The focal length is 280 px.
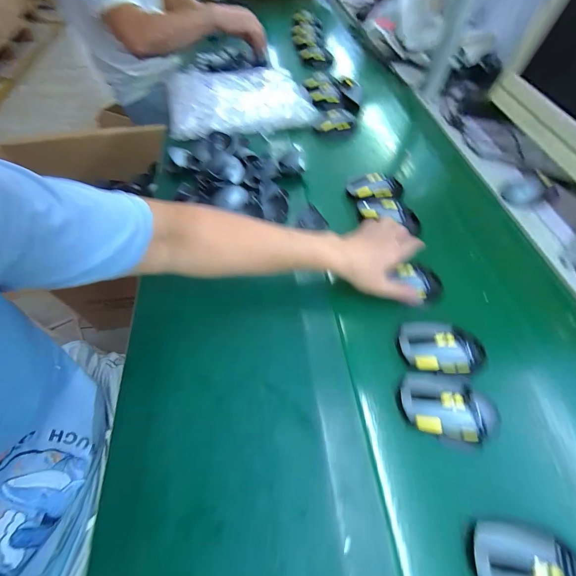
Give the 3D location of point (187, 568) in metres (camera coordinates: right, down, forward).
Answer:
(-0.099, 0.273, 0.274)

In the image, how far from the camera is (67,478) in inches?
11.56

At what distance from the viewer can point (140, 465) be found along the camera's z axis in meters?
0.318

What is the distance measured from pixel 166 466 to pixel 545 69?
1.048 m

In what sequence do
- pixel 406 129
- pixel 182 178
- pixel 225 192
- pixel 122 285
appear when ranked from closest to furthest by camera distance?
pixel 225 192, pixel 182 178, pixel 406 129, pixel 122 285

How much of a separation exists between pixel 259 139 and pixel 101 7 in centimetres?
69.1

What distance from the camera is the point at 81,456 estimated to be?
324mm

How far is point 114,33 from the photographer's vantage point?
85.2 cm

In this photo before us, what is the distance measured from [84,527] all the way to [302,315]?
38.3cm

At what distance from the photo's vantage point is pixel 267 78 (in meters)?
0.723

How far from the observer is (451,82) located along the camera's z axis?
77.8 centimetres

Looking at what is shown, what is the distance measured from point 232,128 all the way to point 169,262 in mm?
458

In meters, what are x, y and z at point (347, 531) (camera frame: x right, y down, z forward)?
(0.060, 0.249, 0.291)

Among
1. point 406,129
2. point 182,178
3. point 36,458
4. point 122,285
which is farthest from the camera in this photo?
point 122,285

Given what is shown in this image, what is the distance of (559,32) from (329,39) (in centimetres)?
69.8

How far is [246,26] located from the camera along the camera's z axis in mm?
792

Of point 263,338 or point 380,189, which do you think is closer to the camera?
point 263,338

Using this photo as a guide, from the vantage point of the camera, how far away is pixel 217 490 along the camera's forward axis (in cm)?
31.2

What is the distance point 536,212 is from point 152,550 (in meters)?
0.783

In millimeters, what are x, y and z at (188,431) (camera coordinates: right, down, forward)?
(-123, 176, 342)

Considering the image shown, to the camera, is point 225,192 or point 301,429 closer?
point 301,429

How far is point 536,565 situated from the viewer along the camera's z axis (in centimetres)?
26.7

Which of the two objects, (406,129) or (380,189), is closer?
(380,189)
